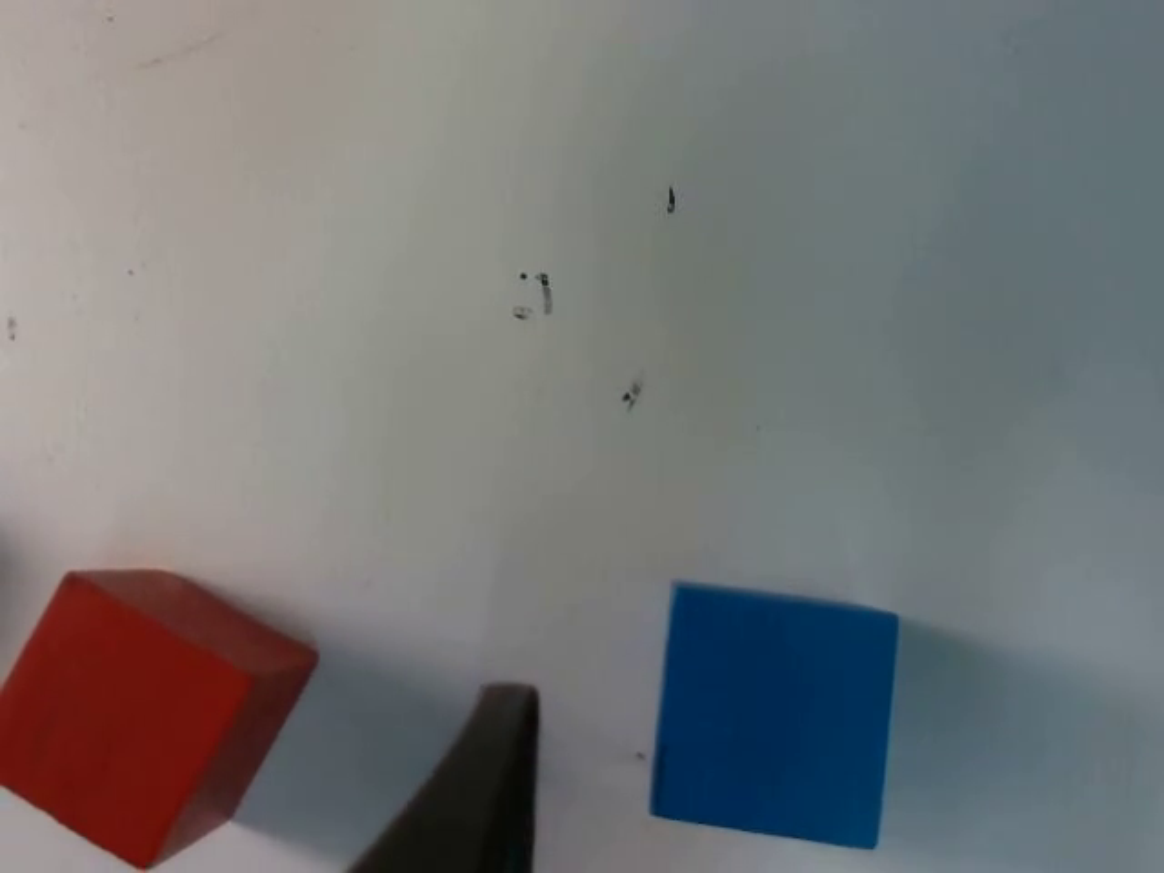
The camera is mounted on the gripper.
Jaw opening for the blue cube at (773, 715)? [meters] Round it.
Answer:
The blue cube at (773, 715): about 0.05 m.
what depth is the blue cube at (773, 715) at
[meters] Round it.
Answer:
Estimated at 0.24 m.
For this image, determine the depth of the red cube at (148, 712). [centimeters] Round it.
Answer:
It's roughly 24 cm from the lens.
